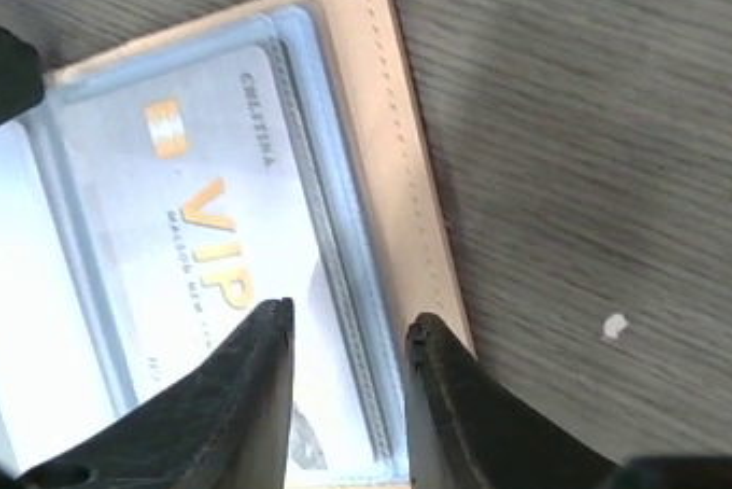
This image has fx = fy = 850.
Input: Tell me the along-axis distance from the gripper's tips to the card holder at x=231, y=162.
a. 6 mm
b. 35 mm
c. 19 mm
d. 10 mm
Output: b
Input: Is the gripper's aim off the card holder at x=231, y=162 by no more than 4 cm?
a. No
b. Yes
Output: b
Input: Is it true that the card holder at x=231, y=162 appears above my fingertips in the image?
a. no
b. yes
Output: b
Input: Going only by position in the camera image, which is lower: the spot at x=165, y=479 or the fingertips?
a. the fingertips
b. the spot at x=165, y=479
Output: b
